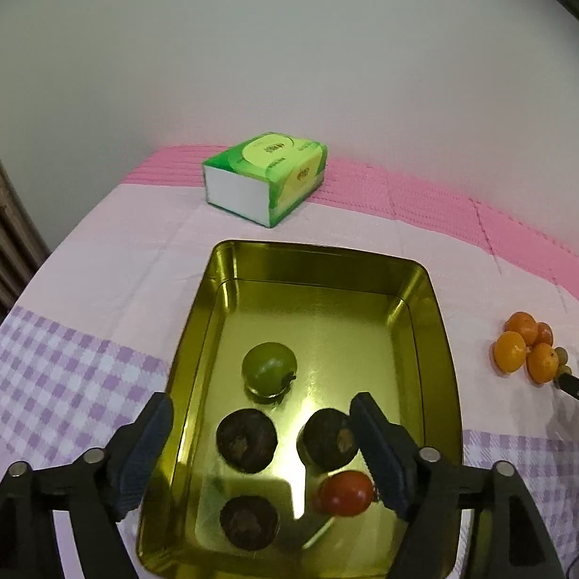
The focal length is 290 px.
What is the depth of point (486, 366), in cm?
20.7
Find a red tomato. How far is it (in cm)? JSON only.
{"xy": [347, 492], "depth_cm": 14.0}
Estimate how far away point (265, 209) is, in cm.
28.9
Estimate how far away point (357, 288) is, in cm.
24.7
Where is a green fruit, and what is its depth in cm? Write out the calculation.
Pixel: (269, 370)
Edges: (241, 373), (296, 373)
Size in pixels = 296 - 241 = 55 px
Real size: about 3.5 cm
Distance from the camera = focal length * real size / size in pixels = 290 * 3.5 / 55 = 18.5 cm
